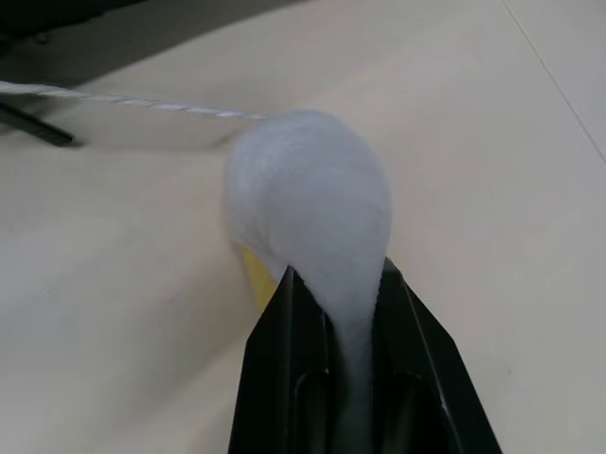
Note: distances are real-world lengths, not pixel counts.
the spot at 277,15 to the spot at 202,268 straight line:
0.11 m
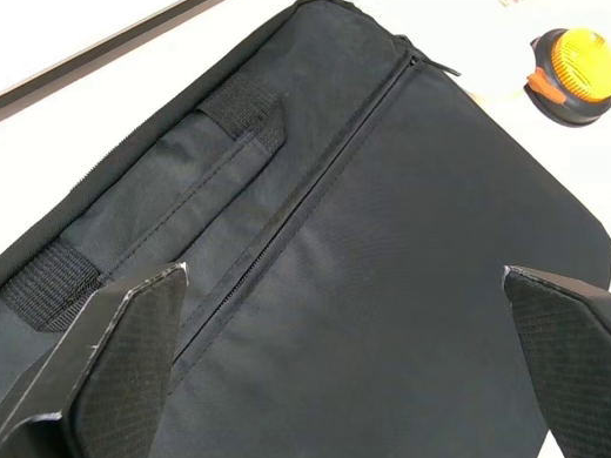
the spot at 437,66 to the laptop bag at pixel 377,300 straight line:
0.18 m
